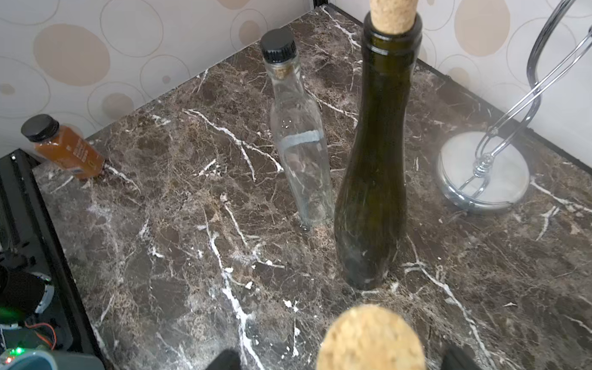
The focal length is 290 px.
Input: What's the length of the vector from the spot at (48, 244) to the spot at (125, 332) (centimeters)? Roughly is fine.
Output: Approx. 20 cm.
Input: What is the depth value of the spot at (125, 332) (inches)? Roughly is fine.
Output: Approx. 17 in.
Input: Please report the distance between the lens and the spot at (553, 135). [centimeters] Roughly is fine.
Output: Approx. 46 cm.
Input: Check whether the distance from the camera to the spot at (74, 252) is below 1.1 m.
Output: Yes.
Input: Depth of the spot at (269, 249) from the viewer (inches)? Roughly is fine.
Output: Approx. 17 in.
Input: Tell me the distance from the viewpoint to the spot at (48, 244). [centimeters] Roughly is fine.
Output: Approx. 51 cm.
